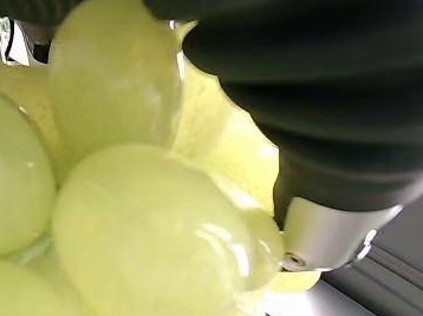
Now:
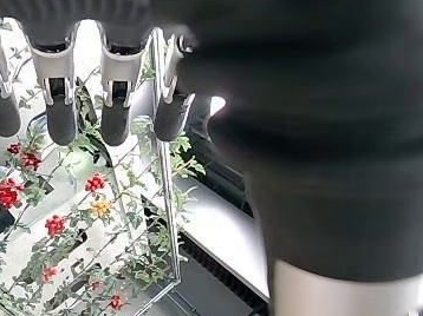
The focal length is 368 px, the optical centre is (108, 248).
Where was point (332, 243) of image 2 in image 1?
moved
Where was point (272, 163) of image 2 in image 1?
moved
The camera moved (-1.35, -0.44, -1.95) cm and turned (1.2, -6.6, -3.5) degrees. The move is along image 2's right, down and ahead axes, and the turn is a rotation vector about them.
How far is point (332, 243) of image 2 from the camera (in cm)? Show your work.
Same point in image 1: it moved, so can't triangulate
Estimated depth ≈ 8.6 cm
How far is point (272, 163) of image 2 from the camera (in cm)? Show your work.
Same point in image 1: it moved, so can't triangulate
Estimated depth ≈ 8.7 cm
